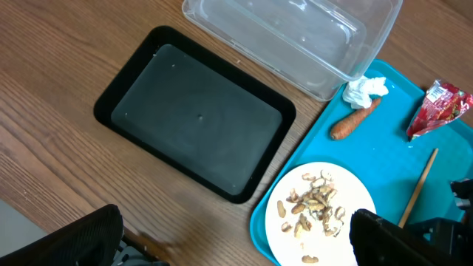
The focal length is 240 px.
> To avoid a collision with the plate at pixel <329, 247>, should the gripper sidestep left or right?
left
> is the black tray at pixel <181, 103> left or right of the plate at pixel <329, 247> in this picture?
left
> Looking at the frame, which way is the plate at pixel <329, 247> from the black tray at pixel <181, 103>, up or down?
down
> Would the fingertips end up beyond the plate at pixel <329, 247> if the gripper moved forward exactly 9 cm? True or false?
false
